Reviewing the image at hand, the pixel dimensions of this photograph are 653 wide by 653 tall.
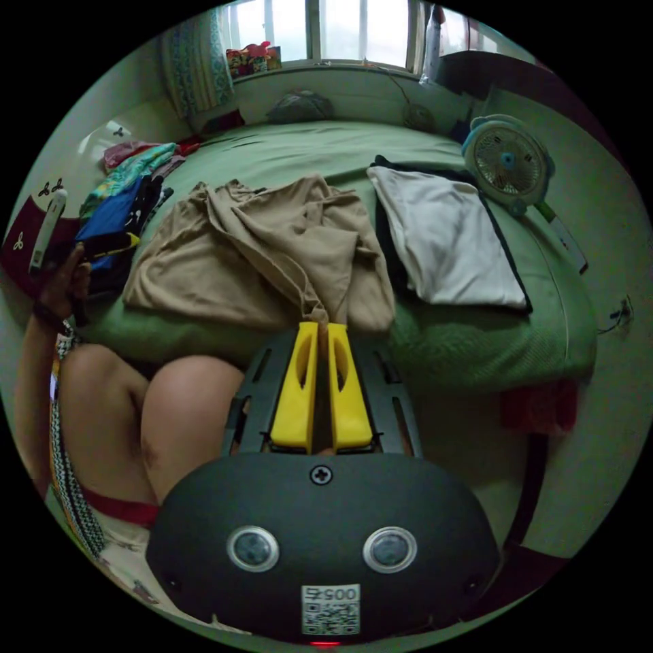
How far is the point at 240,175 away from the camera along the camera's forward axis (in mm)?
393

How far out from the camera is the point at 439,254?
21.6 cm

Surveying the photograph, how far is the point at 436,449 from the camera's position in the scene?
0.586 metres

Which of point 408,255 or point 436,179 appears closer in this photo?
point 408,255

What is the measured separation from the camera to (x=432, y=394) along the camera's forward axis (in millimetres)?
249

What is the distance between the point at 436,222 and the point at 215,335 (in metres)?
0.368

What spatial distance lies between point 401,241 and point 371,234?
5.9 centimetres

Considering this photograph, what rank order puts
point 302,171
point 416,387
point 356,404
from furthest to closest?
1. point 302,171
2. point 416,387
3. point 356,404

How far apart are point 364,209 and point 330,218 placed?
0.203ft

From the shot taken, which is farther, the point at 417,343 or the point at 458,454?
the point at 458,454

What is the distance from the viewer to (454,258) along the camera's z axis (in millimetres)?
228

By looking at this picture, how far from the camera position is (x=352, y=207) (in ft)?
0.937

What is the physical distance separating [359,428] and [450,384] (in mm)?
243

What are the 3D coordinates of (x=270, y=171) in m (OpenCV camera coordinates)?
(-0.155, -0.425, 0.391)

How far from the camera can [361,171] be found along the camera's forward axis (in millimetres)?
342

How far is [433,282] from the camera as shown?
0.683 ft

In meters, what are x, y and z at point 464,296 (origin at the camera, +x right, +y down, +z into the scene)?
(0.181, -0.045, 0.211)

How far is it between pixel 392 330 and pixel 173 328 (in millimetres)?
321

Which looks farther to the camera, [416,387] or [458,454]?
[458,454]

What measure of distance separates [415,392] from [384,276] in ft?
0.556

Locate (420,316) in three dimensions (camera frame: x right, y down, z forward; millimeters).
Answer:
(118, -18, 225)

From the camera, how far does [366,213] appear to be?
28.0 cm

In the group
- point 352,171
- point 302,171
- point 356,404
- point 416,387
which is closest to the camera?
point 356,404
